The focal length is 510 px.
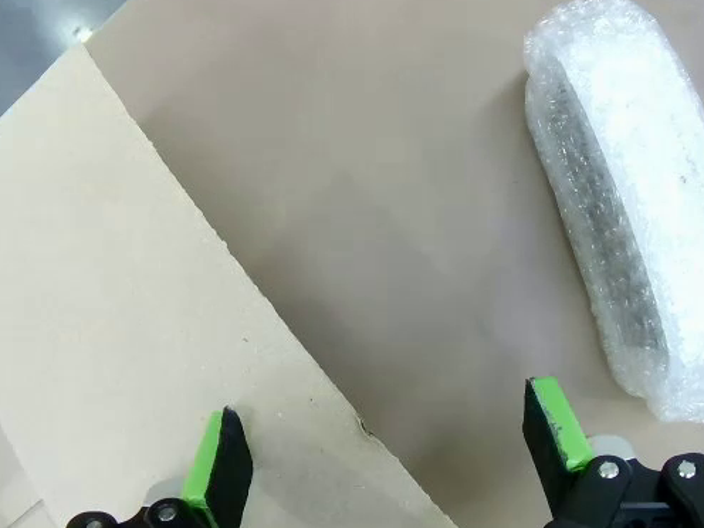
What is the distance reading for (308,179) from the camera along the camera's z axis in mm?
261

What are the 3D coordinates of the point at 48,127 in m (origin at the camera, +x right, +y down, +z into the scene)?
(-0.117, -0.052, 0.170)

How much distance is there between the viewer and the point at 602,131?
0.163 metres

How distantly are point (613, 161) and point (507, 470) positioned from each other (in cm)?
15.3

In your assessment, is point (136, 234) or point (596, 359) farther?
point (596, 359)

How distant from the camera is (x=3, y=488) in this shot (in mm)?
280

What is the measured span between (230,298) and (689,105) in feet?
0.581

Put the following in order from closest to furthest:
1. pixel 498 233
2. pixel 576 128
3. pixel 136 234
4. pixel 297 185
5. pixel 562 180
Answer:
pixel 136 234 < pixel 576 128 < pixel 562 180 < pixel 498 233 < pixel 297 185

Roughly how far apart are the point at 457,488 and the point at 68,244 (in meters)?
0.204

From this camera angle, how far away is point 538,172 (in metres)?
0.240

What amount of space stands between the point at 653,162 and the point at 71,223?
0.207 metres

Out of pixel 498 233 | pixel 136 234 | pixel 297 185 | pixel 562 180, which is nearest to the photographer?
pixel 136 234

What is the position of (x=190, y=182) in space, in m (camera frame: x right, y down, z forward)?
(-0.090, -0.045, 0.274)

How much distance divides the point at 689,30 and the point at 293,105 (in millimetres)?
235

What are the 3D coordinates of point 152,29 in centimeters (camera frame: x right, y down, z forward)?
(-13.0, -15.2, 29.2)

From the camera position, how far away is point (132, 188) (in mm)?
159

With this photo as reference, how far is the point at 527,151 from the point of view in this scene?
242 millimetres

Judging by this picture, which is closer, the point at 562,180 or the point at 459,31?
the point at 562,180

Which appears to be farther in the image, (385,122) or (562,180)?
(385,122)

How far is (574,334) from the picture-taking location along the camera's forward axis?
0.229 meters

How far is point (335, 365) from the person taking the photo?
0.819 feet

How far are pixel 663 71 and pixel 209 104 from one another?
9.16 inches

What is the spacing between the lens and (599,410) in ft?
0.732
